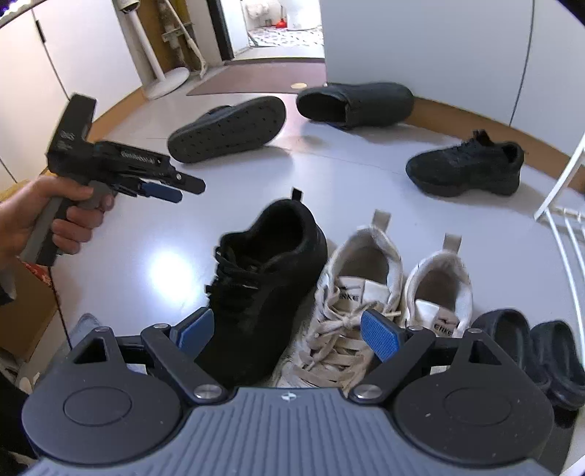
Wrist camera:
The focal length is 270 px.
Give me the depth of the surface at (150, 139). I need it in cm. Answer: Close to 76.0cm.
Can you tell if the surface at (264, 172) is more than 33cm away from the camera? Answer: yes
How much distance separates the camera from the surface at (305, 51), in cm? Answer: Roughly 106.3cm.
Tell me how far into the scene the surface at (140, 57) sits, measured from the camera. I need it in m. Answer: It's 0.920m away.
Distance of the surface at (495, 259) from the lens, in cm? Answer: Depth: 36.7cm.
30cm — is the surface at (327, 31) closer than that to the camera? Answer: no
